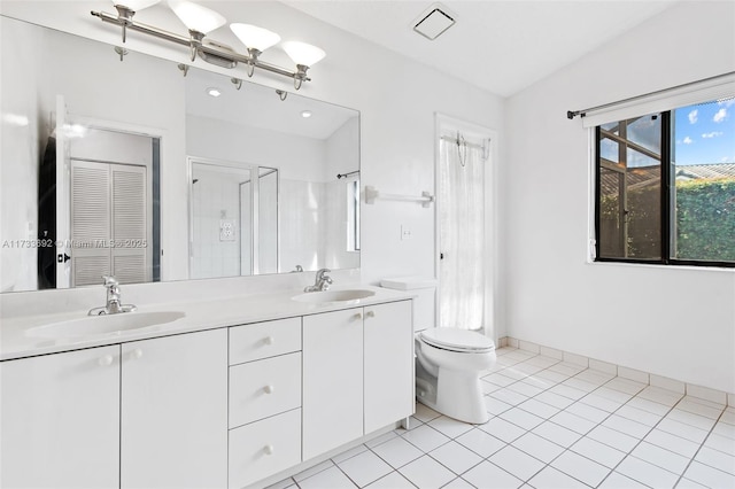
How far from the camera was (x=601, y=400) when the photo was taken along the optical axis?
7.38 feet

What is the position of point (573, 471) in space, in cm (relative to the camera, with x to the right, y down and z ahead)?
(96, 105, 155)

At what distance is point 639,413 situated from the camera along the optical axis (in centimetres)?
208

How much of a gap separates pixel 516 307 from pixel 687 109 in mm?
1996

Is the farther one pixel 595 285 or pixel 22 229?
pixel 595 285

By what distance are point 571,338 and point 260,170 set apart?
2.85 metres

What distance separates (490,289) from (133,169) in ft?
9.54

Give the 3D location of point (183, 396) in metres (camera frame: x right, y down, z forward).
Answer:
(-0.65, 0.54, 1.18)

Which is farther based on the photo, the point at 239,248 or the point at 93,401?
the point at 239,248

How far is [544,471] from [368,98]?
2.34 m

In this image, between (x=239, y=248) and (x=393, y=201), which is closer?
(x=239, y=248)

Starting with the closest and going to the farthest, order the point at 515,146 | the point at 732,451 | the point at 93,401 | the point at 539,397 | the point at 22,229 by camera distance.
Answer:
the point at 93,401, the point at 22,229, the point at 732,451, the point at 539,397, the point at 515,146

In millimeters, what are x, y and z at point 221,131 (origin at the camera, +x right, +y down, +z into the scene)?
(-773, -597, 1759)

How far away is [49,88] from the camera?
1.35 m

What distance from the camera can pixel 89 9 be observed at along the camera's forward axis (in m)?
1.41

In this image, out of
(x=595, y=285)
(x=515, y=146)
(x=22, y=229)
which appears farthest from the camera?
(x=515, y=146)

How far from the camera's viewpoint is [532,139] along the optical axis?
10.2ft

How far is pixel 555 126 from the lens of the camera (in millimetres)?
2943

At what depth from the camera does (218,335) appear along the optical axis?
1255 mm

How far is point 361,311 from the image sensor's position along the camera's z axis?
1659 millimetres

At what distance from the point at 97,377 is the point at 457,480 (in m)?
1.47

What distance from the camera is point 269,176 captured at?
192 cm

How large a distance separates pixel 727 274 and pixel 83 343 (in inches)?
132
